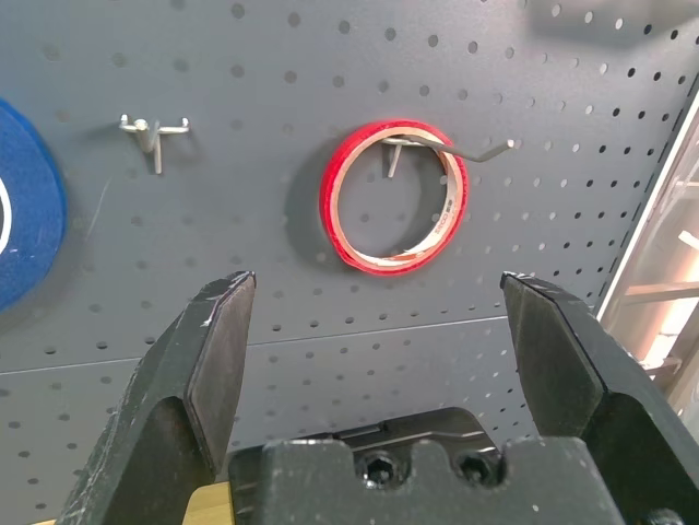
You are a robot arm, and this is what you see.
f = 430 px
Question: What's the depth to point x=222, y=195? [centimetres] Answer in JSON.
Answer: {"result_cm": 23}

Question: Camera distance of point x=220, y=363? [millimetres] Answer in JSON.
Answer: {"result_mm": 93}

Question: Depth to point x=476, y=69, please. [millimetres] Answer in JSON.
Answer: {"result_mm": 244}

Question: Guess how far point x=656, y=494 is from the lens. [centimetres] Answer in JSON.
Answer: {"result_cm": 7}

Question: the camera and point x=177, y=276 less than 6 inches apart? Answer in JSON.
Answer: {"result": false}

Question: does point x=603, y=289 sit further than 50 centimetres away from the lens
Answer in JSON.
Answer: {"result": false}

